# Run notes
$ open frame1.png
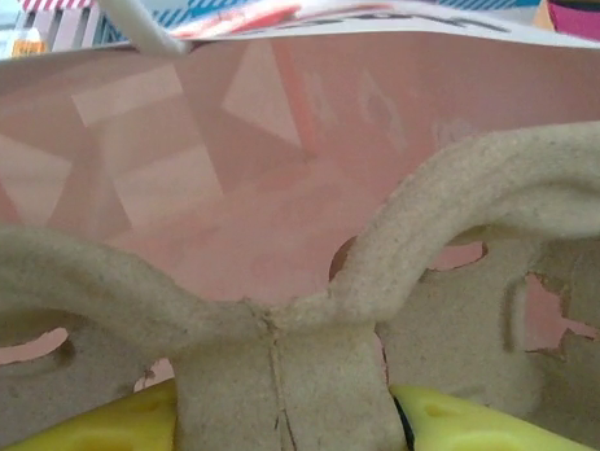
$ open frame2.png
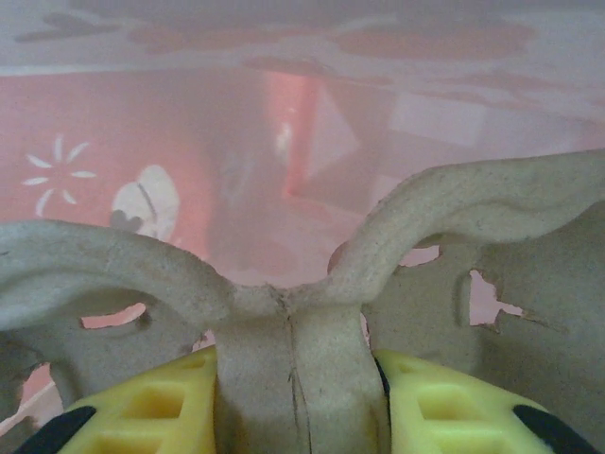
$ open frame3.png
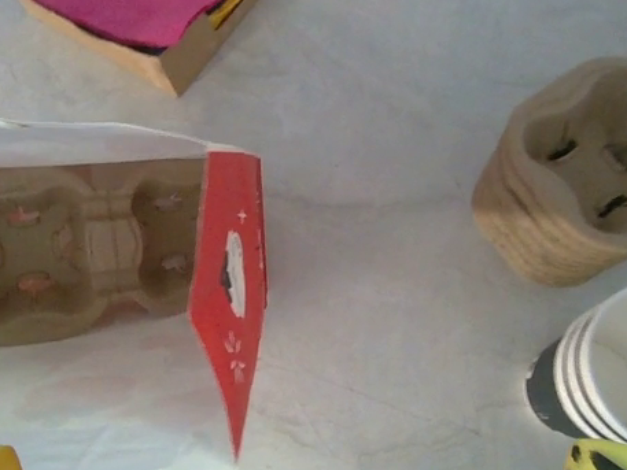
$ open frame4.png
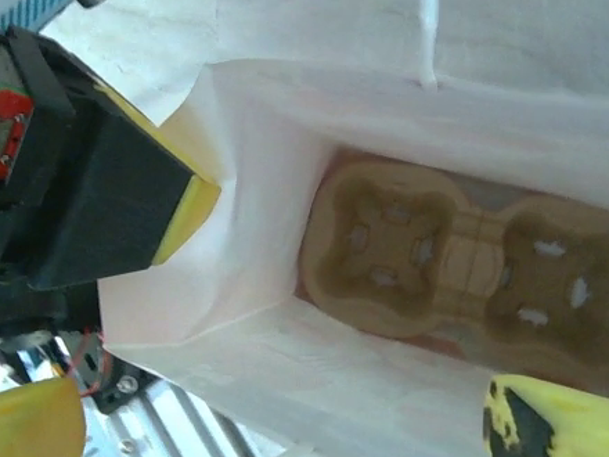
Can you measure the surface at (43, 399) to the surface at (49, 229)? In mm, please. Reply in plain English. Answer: ~80 millimeters
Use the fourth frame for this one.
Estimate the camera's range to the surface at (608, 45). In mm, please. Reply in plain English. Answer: 403 millimeters, roughly.
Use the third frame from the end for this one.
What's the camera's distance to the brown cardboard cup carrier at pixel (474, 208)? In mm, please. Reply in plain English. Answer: Its depth is about 69 millimeters.
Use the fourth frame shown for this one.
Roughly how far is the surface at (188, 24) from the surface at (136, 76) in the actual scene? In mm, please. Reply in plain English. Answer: My estimate is 69 millimeters.
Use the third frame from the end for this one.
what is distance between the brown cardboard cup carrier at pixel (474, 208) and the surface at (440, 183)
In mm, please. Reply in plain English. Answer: Somewhere around 11 millimeters.
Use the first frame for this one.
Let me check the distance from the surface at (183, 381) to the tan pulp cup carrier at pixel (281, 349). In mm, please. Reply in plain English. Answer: Somewhere around 15 millimeters.
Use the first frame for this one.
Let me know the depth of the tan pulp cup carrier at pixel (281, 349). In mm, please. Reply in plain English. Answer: Roughly 69 millimeters.
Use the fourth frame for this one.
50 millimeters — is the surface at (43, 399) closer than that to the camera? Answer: No
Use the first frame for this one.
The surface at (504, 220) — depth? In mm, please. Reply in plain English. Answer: About 73 millimeters from the camera.
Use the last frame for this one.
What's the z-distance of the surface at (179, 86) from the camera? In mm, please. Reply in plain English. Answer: Roughly 478 millimeters from the viewpoint.
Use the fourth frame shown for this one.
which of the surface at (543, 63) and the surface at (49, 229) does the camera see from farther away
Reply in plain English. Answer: the surface at (543, 63)
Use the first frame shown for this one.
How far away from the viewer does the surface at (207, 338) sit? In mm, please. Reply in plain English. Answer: 67 millimeters.
